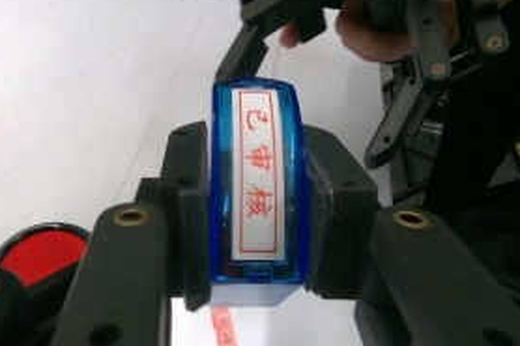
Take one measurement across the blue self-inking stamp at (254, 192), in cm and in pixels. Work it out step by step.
Actual size ~ 2.2 cm
Edge pixels: (210, 192), (307, 192)
Apparent size = 307 - 210 = 97 px
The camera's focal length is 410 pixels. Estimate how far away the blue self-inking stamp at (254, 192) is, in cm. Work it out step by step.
Depth = focal length * actual size / apparent size = 410 * 2.2 / 97 = 9.3 cm
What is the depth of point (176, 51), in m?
0.413
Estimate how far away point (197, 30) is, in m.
0.438
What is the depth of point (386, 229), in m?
0.077
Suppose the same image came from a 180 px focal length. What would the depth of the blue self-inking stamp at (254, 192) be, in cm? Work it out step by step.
Depth = focal length * actual size / apparent size = 180 * 2.2 / 97 = 4.1 cm
